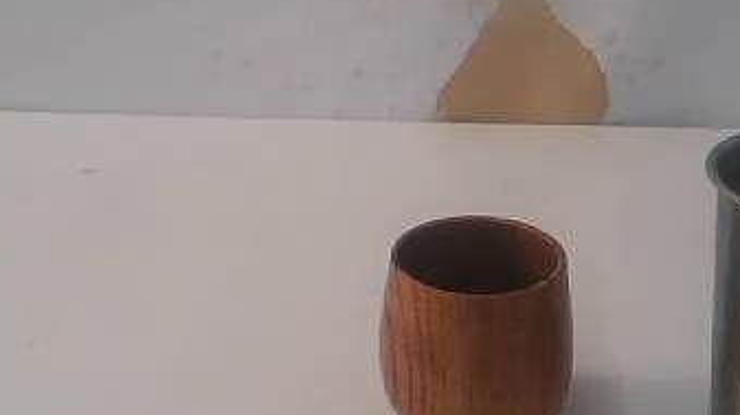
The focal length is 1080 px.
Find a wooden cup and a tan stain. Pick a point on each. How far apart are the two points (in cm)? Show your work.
Wooden cup: pixel (475, 326), depth ≈ 39.4 cm
Tan stain: pixel (523, 73), depth ≈ 68.6 cm
Difference in the image plane ≈ 14.9 cm
Depth difference = 68.6 − 39.4 = 29.2 cm
Distance = √(difference in the image plane² + depth difference²) = √(14.9² + 29.2²) = 32.8 cm
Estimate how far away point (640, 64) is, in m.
0.672
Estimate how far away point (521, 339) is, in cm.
39.7
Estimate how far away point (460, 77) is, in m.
0.692
